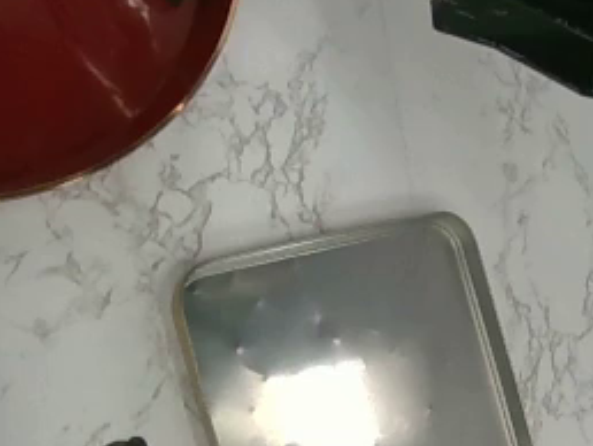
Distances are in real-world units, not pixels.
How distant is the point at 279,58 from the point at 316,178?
0.207 ft

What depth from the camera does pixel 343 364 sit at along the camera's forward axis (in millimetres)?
447

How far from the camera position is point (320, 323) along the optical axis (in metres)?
0.445

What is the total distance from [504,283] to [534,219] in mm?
52

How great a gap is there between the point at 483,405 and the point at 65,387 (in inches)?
9.05

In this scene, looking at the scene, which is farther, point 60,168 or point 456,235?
point 456,235

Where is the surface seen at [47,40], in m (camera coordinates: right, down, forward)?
(-0.103, -0.075, 0.406)

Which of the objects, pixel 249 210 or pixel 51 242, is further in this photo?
pixel 249 210

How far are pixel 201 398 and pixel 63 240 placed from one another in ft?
0.292

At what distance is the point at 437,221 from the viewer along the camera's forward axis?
0.500m

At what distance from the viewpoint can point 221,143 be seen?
0.444 meters

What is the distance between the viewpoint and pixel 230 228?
435 millimetres

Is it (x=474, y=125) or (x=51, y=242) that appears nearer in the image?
(x=51, y=242)

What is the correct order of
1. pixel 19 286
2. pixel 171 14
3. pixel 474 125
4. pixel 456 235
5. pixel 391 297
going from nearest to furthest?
1. pixel 19 286
2. pixel 171 14
3. pixel 391 297
4. pixel 456 235
5. pixel 474 125

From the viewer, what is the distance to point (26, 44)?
15.75 inches

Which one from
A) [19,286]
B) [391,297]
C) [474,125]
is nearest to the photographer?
[19,286]

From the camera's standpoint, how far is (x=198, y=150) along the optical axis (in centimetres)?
43.6

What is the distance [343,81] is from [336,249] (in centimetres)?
9.4

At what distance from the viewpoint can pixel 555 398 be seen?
1.709 ft

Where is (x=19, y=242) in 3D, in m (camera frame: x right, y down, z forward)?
(-0.111, 0.009, 0.382)

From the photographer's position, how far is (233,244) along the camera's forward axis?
43.3 cm

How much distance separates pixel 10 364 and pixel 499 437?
26.4 centimetres

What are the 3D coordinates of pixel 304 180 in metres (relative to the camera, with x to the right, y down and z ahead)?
(0.005, -0.021, 0.464)
